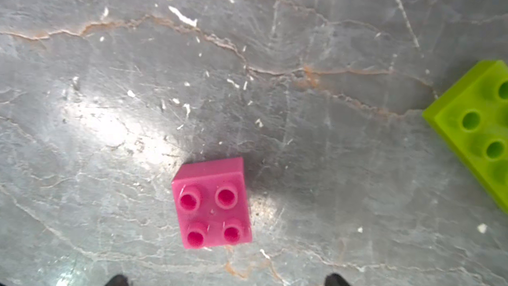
Considering only the image's vertical axis, the way the long lime brick at pixel <506, 139> lies from the pink brick at pixel <212, 203> is up.
Left/right direction to push the long lime brick at pixel <506, 139> to the pink brick at pixel <212, 203>: left.
